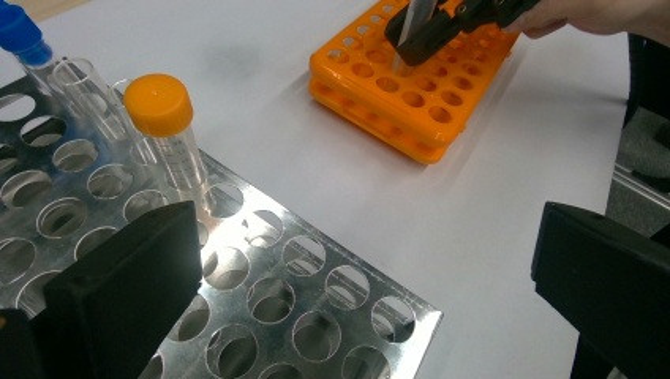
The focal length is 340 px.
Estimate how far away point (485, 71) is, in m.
0.28
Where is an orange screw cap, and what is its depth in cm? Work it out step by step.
Location: (157, 100)
Opposite edges: (148, 74), (168, 136)
Size in the image = sqrt((168 - 148)^2 + (136 - 74)^2) = 65 px
True size ≈ 2.3 cm
Depth = focal length * true size / size in the image = 340 * 2.3 / 65 = 12.0 cm
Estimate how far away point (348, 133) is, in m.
0.29
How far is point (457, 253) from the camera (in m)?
0.25
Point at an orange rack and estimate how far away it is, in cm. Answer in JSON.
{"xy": [413, 109], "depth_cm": 24.6}
